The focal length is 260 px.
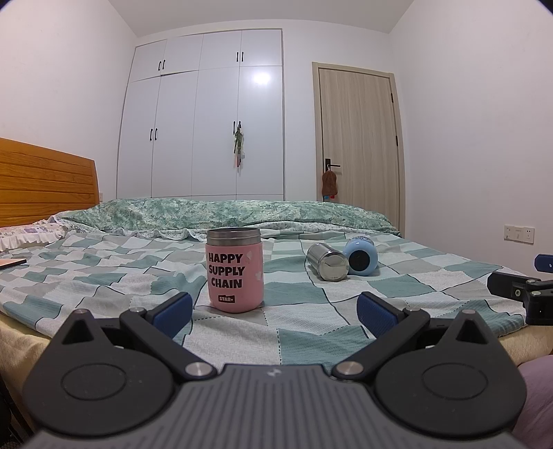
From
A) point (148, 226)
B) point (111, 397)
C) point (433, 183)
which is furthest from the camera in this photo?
point (433, 183)

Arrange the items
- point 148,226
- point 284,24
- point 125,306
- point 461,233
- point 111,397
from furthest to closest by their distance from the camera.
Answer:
1. point 284,24
2. point 461,233
3. point 148,226
4. point 125,306
5. point 111,397

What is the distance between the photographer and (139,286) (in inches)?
15.39

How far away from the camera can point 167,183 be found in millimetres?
2324

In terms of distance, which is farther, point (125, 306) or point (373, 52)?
point (373, 52)

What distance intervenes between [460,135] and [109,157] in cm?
314.9

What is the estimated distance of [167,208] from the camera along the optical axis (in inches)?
51.45

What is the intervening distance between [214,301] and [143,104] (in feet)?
8.932

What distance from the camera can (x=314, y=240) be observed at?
1.066 meters

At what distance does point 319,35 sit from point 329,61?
38.5 centimetres

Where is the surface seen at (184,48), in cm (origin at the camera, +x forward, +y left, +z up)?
(218.9, 100.3, 200.5)

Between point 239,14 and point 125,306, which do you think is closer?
point 125,306

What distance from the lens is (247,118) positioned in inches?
90.24

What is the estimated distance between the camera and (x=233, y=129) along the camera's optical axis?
2297mm

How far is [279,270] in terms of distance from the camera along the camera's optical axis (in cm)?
57.6

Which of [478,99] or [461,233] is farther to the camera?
[461,233]

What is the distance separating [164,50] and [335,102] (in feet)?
6.547

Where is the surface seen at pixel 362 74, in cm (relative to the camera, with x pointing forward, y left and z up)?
(227.5, -91.9, 167.4)

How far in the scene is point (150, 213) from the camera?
1.251m

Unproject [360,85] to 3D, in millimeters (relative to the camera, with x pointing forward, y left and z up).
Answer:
(2285, -883, 1524)

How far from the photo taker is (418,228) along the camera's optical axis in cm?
223.5

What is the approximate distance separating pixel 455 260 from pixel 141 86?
3.044 meters

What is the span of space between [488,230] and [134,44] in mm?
3919
